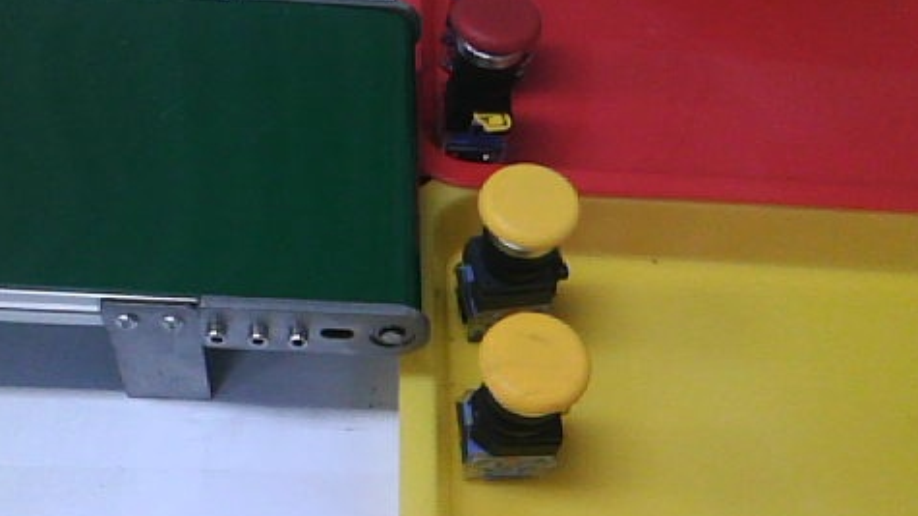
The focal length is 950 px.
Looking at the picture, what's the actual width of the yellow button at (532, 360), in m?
0.037 metres
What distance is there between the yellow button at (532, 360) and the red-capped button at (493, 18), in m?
0.161 metres
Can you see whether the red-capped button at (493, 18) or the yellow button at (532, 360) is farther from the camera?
the red-capped button
